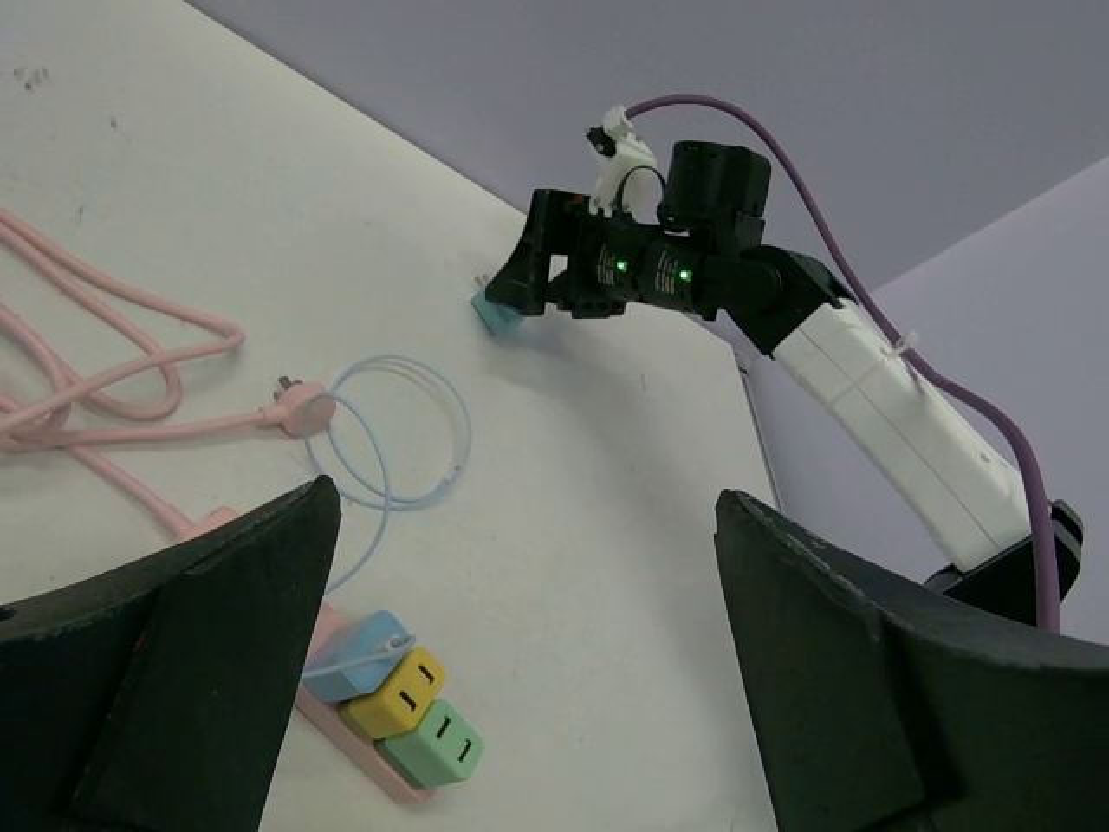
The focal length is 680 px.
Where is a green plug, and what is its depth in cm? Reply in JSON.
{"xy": [437, 754], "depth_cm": 34.8}
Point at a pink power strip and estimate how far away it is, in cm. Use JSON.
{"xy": [321, 715], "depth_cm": 38.1}
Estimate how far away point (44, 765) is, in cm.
6.6
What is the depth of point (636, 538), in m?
0.662
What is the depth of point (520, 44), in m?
0.614
